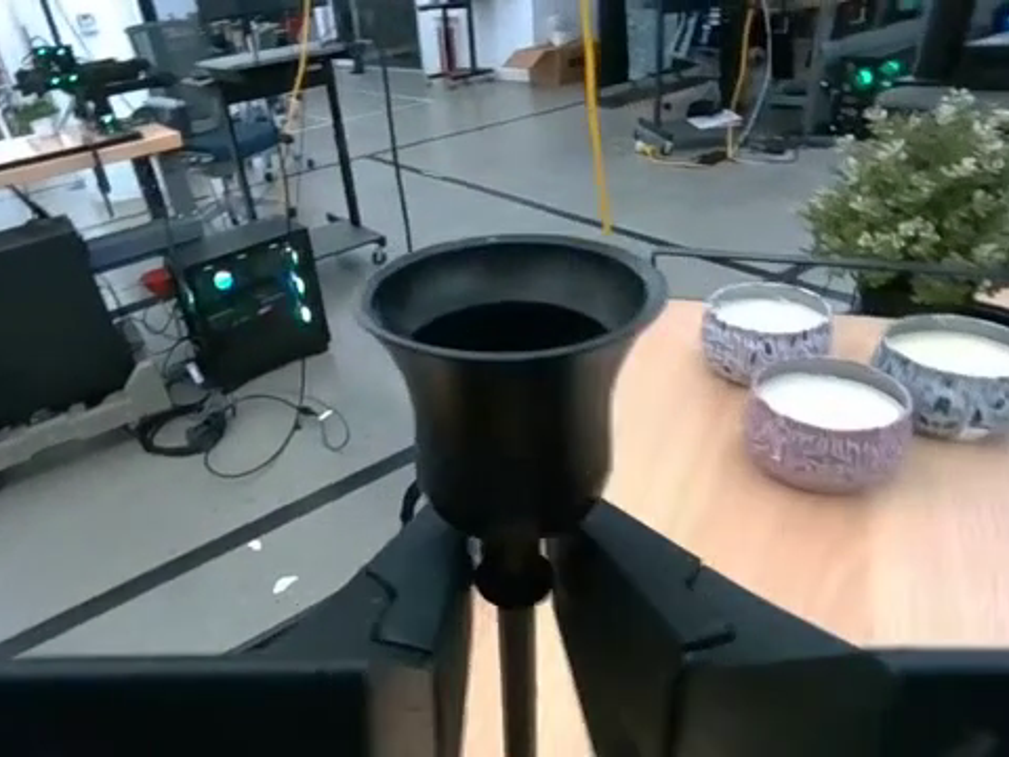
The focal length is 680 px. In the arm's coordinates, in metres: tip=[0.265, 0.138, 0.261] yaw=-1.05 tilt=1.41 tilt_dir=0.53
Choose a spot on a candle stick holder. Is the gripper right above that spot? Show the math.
Candle stick holder: at (503, 369)
Spot straight below the gripper: (501, 504)
Error right in the image ≈ 0.000 m
Error up in the image ≈ -0.023 m (measured in the arm's xy plane; from this camera angle, the point appears above the landing spot)
Image right, in the arm's axes = (cos(yaw), sin(yaw)) = (cos(-1.05), sin(-1.05)) = (0.498, -0.867)
Image up, in the arm's axes = (-sin(yaw), cos(yaw)) = (0.867, 0.498)
Move = error right × image right + error up × image up = 0.000 × (0.498, -0.867) + (-0.023) × (0.867, 0.498) = (-0.020, -0.011) m
Goal = tip + move = (0.265, 0.138) + (-0.020, -0.011) = (0.245, 0.127) m
Distance to move = √((-0.020)² + (-0.011)²) = 0.023 m
Lined up (within 0.02 m)? 0.023 ≥ 0.02, so no
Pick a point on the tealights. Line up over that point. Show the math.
Tealights: at (835, 417)
Spot straight below the gripper: (501, 504)
Error right in the image ≈ 0.144 m
Error up in the image ≈ 0.142 m
Image right, in the arm's axes = (cos(yaw), sin(yaw)) = (cos(-1.05), sin(-1.05)) = (0.498, -0.867)
Image up, in the arm's axes = (-sin(yaw), cos(yaw)) = (0.867, 0.498)
Move = error right × image right + error up × image up = 0.144 × (0.498, -0.867) + 0.142 × (0.867, 0.498) = (0.195, -0.054) m
Goal = tip + move = (0.265, 0.138) + (0.195, -0.054) = (0.460, 0.084) m
Distance to move = √(0.195² + (-0.054)²) = 0.202 m
Already lined up (within 0.02 m)? 0.202 ≥ 0.02, so no
